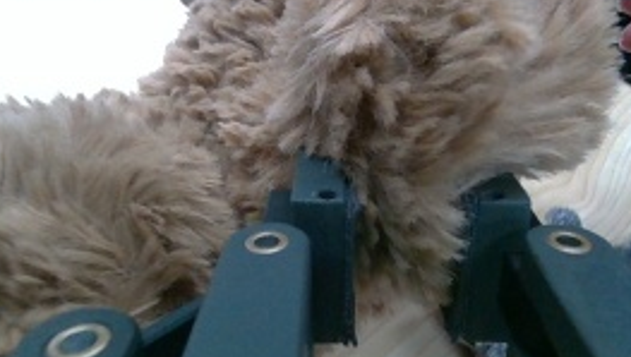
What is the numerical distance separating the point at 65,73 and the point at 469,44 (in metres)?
0.313

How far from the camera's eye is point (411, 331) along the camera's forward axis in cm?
23.3

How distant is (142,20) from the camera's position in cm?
39.7

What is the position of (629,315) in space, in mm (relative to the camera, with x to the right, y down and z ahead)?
(37, 16, 58)

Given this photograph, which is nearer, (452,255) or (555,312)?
(555,312)

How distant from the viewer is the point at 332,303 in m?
0.085

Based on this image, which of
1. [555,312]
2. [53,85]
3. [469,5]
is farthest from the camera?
[53,85]

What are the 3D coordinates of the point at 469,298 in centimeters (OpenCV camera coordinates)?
(2.6, 2.0, 8.5)

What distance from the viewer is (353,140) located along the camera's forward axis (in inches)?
3.53

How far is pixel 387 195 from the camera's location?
3.42 inches

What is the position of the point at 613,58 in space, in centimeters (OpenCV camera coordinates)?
(5.3, -2.2, 8.9)

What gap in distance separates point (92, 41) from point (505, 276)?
0.354 m

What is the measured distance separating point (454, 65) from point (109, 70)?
307mm

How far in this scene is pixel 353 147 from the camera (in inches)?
3.54

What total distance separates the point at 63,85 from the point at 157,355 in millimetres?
299

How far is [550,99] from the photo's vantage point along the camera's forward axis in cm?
8.6

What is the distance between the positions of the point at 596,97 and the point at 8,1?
41.8cm

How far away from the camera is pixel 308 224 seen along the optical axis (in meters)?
0.082

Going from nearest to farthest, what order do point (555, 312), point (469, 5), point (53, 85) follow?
1. point (555, 312)
2. point (469, 5)
3. point (53, 85)

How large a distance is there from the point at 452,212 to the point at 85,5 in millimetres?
394

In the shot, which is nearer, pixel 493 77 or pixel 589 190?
pixel 493 77

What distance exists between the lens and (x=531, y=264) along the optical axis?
0.071m

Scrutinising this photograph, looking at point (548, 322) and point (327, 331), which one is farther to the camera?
point (327, 331)
